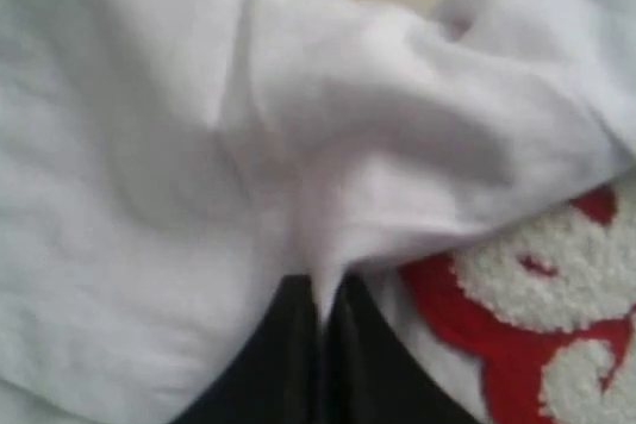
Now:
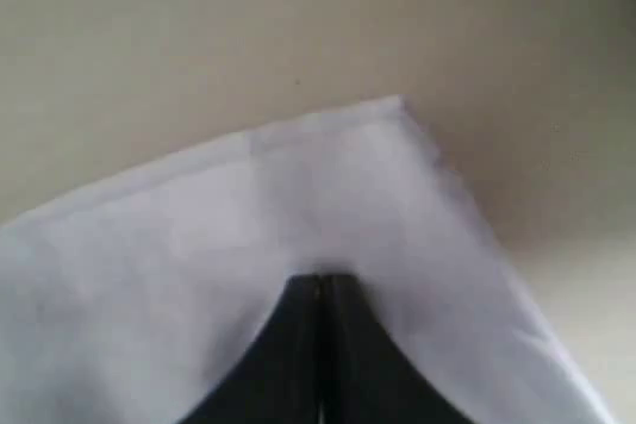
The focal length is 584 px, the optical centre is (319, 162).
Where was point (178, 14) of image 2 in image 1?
out of view
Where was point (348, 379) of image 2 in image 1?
on the gripper
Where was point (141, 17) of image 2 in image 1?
out of view
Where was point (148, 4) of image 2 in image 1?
out of view
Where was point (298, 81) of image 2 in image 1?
out of view
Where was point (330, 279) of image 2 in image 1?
on the gripper
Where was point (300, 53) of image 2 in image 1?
out of view
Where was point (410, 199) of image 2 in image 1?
out of view
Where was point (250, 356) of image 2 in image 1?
on the gripper
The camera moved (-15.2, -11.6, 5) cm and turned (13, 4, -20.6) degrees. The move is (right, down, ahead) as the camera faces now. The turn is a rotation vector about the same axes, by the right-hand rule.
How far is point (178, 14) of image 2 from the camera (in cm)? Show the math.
Match in image 1: out of view, so can't triangulate
Estimated depth ≈ 14.4 cm
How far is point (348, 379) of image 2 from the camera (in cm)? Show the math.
Match in image 1: it moves with the camera, so can't triangulate
Estimated depth ≈ 7.9 cm
